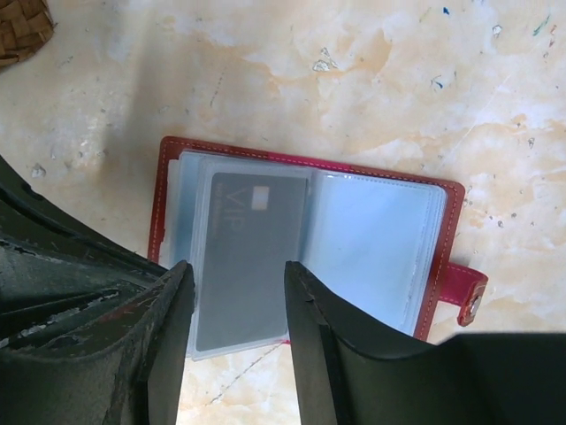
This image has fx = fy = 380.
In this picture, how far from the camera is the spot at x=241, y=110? Around 201 mm
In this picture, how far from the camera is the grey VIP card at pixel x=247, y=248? Around 182 mm
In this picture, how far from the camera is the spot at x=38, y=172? Around 210 mm
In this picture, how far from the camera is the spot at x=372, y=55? Around 195 mm
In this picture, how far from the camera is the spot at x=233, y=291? Around 181 mm
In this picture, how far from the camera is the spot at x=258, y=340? Around 196 mm
